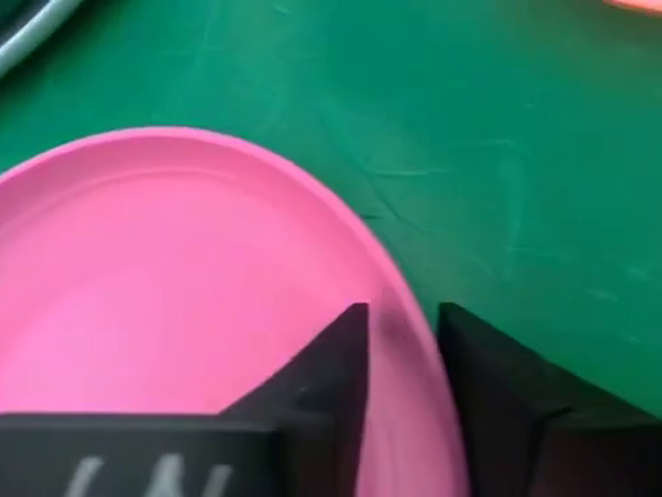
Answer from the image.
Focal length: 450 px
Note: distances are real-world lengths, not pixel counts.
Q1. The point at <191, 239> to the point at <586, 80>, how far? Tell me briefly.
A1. About 11.6 cm apart.

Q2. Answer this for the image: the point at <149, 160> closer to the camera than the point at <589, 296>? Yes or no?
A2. no

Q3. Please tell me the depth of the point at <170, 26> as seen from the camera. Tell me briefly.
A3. Depth: 17.6 cm.

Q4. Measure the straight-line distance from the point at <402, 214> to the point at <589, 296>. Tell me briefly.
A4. My estimate is 4.9 cm.

